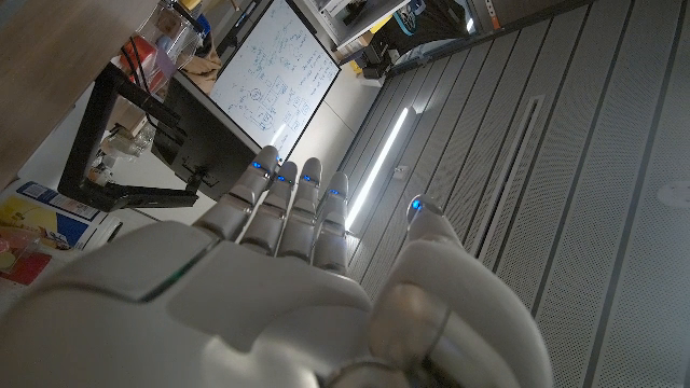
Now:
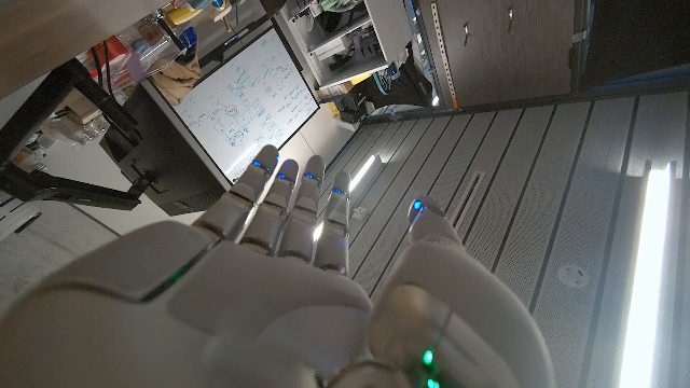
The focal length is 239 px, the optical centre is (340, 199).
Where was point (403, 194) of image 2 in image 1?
[447, 141]
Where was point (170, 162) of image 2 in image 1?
[216, 152]
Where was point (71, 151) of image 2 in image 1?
[131, 165]
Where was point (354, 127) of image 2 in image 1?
[380, 82]
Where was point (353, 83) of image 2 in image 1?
[372, 32]
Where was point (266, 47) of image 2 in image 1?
[276, 18]
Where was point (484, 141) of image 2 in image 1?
[539, 58]
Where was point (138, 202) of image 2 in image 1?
[196, 197]
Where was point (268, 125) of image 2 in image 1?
[293, 101]
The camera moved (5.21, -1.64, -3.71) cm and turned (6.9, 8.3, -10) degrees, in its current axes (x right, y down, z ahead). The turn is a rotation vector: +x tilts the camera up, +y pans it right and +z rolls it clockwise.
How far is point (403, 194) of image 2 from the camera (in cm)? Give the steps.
Same point in image 1: (447, 141)
Lens distortion: small
Without the rotation = (447, 141) rotated by (-6.9, -8.3, 10) degrees = (412, 188)
Parallax in x = 412 - 403 = 9 px, too small to triangulate
Depth by eye: about 205.9 cm
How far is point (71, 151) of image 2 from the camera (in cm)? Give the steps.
Same point in image 1: (131, 165)
Lens distortion: small
Without the rotation = (131, 165) rotated by (-6.9, -8.3, 10) degrees = (75, 147)
Parallax in x = 75 - 71 = 4 px, too small to triangulate
Depth by eye: about 165.0 cm
